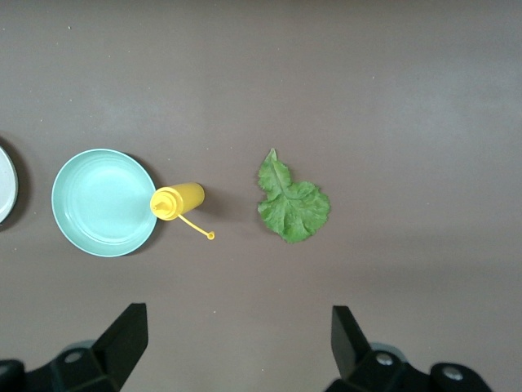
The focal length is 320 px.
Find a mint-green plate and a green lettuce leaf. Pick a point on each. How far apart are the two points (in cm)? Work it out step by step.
Mint-green plate: pixel (102, 203), depth ~ 58.9 cm
Green lettuce leaf: pixel (291, 205), depth ~ 57.1 cm
Gap across the image ~ 35.3 cm
Depth gap = 58.9 - 57.1 = 1.8 cm
Distance = sqrt(gap across the image**2 + depth gap**2) = sqrt(35.3**2 + 1.8**2) = 35.3 cm
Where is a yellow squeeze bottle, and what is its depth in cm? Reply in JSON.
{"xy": [180, 202], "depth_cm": 44.6}
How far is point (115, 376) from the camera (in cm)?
11.8
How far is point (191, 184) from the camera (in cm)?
55.0
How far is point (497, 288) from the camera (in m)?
0.578
